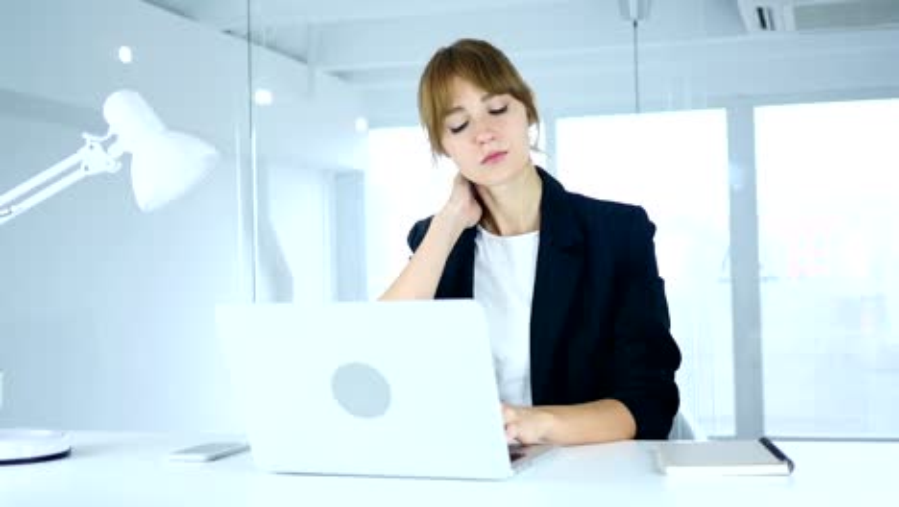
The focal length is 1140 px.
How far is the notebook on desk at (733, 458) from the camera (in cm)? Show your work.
Edge pixels: (656, 459), (792, 460)
Actual span across the view ≈ 17.7 cm
Span in pixels = √((792 - 656)² + (460 - 459)²) = 136 px
Distance = focal length · actual span / span in pixels = 1140 · 17.7 / 136 = 148.4 cm
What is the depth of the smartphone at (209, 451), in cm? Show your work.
Edge pixels: (170, 458), (249, 445)
Actual span across the view ≈ 12.3 cm
Span in pixels = √((249 - 170)² + (458 - 445)²) = 80 px
Distance = focal length · actual span / span in pixels = 1140 · 12.3 / 80 = 175.3 cm
